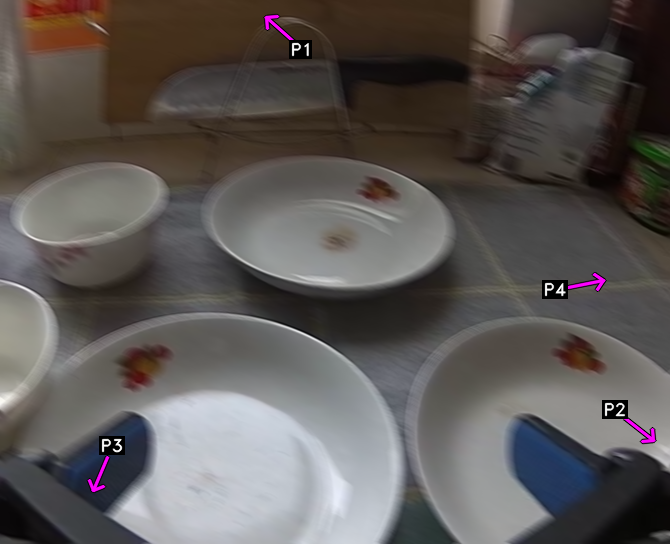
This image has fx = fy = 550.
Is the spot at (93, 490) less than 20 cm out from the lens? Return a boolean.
True
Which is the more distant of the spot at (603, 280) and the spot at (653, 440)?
The spot at (603, 280)
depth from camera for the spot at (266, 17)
About 46.6 cm
